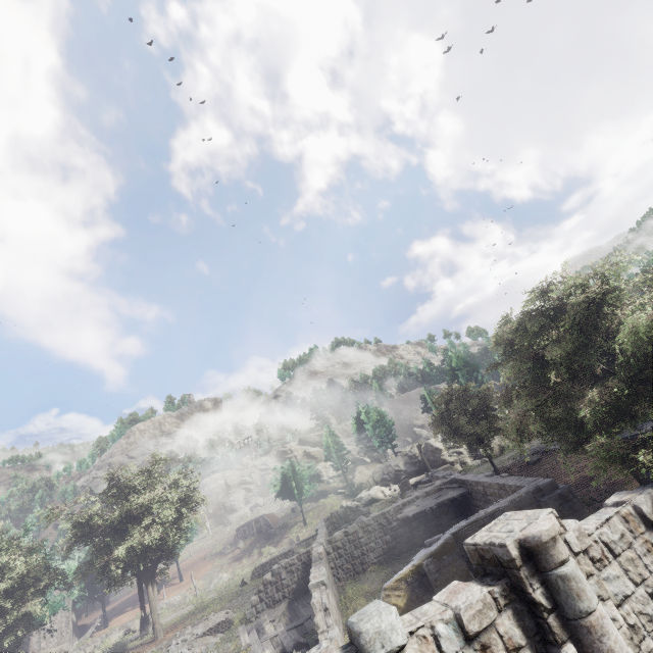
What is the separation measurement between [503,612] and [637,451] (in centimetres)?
486

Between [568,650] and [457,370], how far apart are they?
5655 cm

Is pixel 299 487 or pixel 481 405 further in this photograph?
pixel 299 487

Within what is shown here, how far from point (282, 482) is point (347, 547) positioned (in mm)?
30711

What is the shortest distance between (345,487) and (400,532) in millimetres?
40062

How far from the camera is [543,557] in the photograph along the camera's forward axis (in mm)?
5227

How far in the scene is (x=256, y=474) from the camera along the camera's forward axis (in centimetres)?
7975

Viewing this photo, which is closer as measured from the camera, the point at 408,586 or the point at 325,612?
the point at 408,586

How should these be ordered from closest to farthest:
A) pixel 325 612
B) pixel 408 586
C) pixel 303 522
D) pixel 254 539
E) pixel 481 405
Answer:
pixel 408 586
pixel 325 612
pixel 481 405
pixel 303 522
pixel 254 539

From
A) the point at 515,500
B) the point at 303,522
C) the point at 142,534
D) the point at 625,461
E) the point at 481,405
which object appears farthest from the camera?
the point at 303,522

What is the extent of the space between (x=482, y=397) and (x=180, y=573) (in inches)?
1962

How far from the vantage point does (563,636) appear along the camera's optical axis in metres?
4.86

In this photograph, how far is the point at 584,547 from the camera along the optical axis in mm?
5773

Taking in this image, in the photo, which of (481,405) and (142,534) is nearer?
(142,534)

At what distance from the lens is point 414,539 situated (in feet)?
64.3

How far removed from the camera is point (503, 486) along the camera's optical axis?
47.9 ft

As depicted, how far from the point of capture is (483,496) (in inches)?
683

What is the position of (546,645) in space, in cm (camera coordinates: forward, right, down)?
(500, 336, 488)

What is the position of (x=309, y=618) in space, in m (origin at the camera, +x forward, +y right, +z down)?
(16.03, -0.83, 14.35)

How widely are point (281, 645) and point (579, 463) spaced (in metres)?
20.7

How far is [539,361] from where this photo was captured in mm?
11383

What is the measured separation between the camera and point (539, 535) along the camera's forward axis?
5258 millimetres

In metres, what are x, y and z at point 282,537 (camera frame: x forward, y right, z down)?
(45.16, -6.14, 29.14)
